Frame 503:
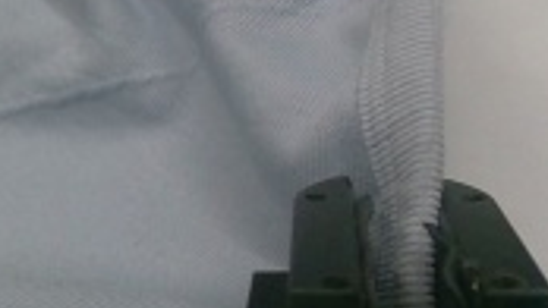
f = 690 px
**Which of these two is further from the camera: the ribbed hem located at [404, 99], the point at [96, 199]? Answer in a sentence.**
The point at [96, 199] is farther.

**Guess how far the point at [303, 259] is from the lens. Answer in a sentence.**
The point at [303, 259] sits about 83 mm away.

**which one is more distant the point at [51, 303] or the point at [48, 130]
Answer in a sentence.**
It's the point at [48, 130].

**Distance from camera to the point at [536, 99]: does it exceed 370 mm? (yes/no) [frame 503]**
No

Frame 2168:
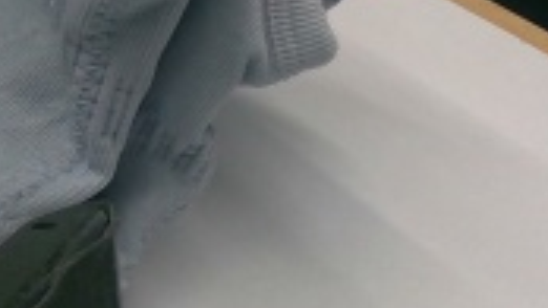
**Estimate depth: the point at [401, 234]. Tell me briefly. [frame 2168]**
Approximately 247 mm.

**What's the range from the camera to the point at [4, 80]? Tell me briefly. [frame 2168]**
156 mm or so.

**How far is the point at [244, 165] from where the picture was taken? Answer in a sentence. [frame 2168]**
It's 261 mm away.

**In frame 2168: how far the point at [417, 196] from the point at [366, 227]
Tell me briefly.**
Roughly 34 mm.

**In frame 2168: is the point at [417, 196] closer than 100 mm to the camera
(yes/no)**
No

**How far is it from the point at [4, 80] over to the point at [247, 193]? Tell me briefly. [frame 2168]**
Roughly 109 mm.

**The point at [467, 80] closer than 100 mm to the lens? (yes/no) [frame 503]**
No

